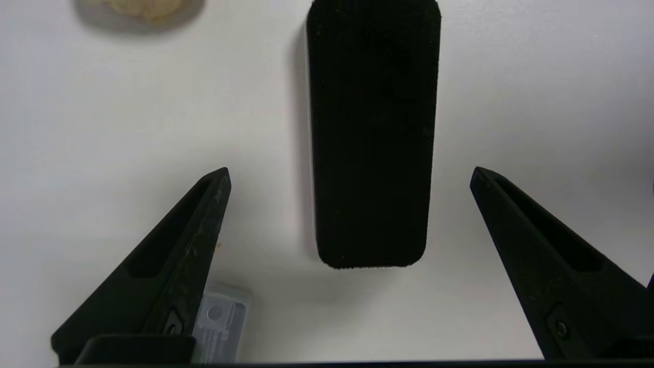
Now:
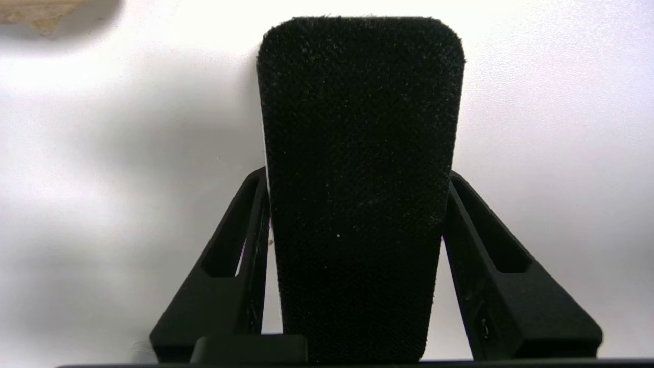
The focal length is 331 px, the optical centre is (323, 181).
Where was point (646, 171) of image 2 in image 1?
[596, 95]
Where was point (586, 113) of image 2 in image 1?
[538, 52]
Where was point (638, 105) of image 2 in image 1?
[576, 43]
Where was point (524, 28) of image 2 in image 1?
out of view
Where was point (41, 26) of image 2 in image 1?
[154, 22]
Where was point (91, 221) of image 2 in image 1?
[174, 169]
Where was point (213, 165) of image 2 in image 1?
[265, 115]
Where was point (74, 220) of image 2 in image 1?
[161, 169]
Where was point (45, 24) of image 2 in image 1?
[157, 21]
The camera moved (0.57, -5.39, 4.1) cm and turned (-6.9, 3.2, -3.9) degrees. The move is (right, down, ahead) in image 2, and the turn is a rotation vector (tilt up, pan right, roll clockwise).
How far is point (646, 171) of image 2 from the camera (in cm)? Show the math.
Match in image 1: (596, 95)
Lens distortion: small
With the camera's turn undone = (596, 95) rotated by (6.9, -3.2, 3.9) degrees = (581, 74)
Parallax in y = 74 - 171 = -97 px
Pixels from centre = 74 - 181 = -107 px
Depth = (focal length * move down - pixels from centre * move ahead) / parallax = (331 * (-5.39) - (-107) * 4.1) / (-97) = (-1784.09 - (-438.7)) / (-97) = -1345.39 / (-97) = 13.9 cm
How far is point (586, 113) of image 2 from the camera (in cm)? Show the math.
Match in image 1: (538, 52)
Lens distortion: small
With the camera's turn undone = (538, 52) rotated by (6.9, -3.2, 3.9) degrees = (533, 24)
Parallax in y = 24 - 113 = -89 px
Pixels from centre = 24 - 181 = -157 px
Depth = (focal length * move down - pixels from centre * move ahead) / parallax = (331 * (-5.39) - (-157) * 4.1) / (-89) = (-1784.09 - (-643.7)) / (-89) = -1140.39 / (-89) = 12.8 cm
